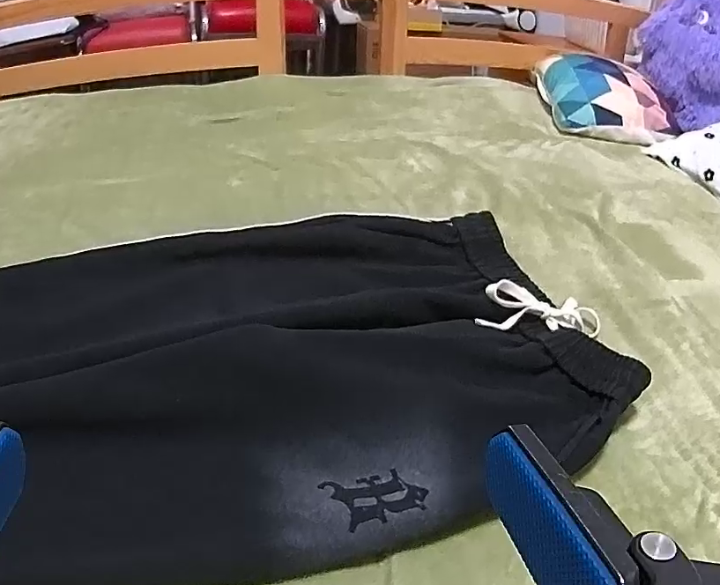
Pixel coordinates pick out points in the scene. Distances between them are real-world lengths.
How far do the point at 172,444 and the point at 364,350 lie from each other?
16.9 centimetres

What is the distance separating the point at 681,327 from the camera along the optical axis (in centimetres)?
56.4

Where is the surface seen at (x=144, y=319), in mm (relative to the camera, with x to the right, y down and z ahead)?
(-208, 27, 497)

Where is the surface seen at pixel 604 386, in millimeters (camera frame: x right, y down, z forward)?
(217, 82, 439)

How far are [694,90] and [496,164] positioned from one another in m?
0.695

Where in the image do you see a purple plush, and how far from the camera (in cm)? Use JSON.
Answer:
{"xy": [700, 55], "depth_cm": 102.8}

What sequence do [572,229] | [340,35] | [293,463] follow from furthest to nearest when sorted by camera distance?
[340,35]
[572,229]
[293,463]

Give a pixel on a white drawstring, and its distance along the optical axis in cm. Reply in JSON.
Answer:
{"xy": [537, 310], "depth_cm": 52.6}

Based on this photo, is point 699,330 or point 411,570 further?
point 699,330

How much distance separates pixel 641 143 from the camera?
1.040 meters

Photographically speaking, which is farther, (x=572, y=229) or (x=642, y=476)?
(x=572, y=229)

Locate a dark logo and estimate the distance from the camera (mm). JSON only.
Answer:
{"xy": [374, 496], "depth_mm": 370}

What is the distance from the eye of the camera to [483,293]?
530mm

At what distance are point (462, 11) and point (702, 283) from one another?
5.508 feet

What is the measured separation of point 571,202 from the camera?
787 millimetres

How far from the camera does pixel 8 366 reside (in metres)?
0.395

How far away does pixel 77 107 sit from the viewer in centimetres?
94.2

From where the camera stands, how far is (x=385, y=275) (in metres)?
0.567

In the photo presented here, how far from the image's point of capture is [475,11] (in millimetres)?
1984

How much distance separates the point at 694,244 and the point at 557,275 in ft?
1.005
